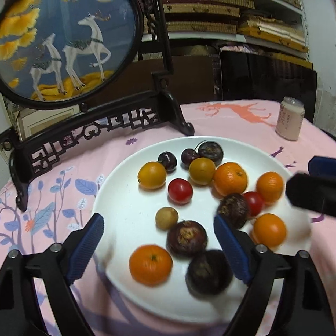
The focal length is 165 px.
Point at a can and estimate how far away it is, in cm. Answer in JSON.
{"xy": [289, 119], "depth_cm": 26.3}
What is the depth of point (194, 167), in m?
0.207
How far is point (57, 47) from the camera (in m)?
0.184
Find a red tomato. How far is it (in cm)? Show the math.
Location: (180, 190)
Edge pixels: (180, 178), (180, 205)
Size in pixels = 205 - 178 = 27 px
True size ≈ 3.2 cm
Distance = focal length * true size / size in pixels = 165 * 3.2 / 27 = 19.6 cm
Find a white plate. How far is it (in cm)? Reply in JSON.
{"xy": [120, 198], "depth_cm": 20.4}
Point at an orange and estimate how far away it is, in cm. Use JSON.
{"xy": [150, 264], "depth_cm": 11.6}
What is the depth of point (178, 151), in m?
0.262
